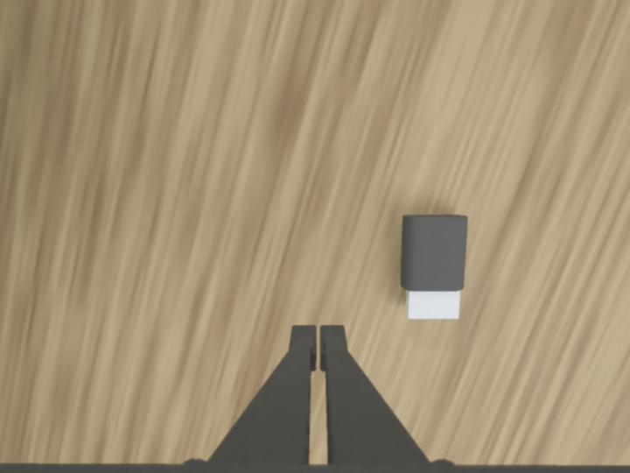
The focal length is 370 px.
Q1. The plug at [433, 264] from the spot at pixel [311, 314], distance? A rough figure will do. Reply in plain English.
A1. The distance is about 0.06m.

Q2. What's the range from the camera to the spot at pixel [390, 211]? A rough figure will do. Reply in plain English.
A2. It's 0.16m away.

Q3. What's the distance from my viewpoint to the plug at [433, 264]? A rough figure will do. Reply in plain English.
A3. 0.15m or so.

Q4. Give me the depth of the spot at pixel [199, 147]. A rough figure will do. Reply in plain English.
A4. About 0.16m.

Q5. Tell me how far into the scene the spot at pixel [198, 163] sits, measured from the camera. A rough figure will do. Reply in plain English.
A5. About 0.16m.

